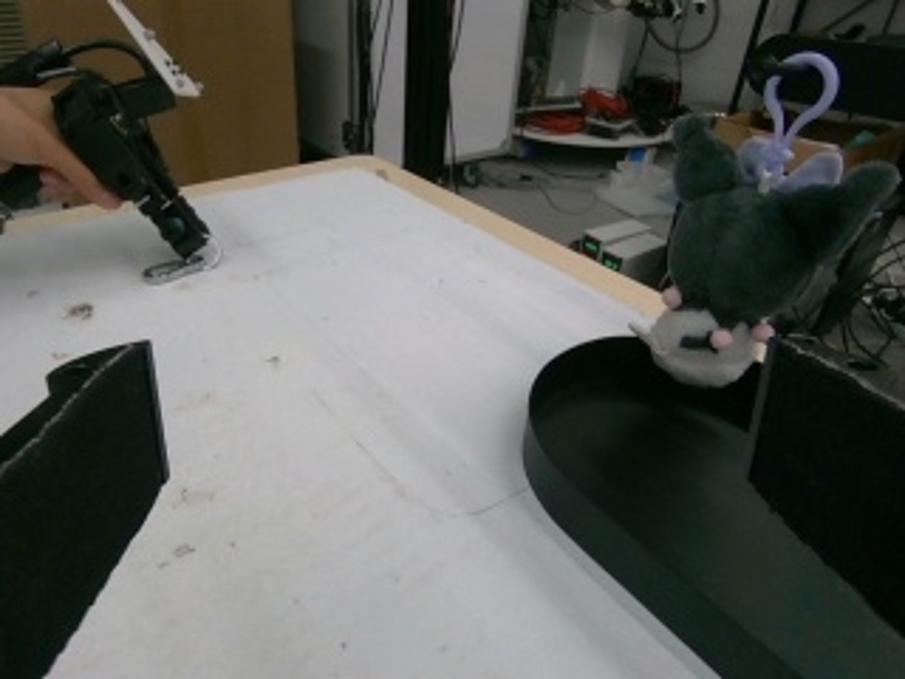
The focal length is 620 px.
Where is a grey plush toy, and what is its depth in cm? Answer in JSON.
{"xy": [765, 230], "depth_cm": 26.2}
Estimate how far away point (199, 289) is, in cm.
46.3
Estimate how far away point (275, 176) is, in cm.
73.8
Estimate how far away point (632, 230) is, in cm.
182.4
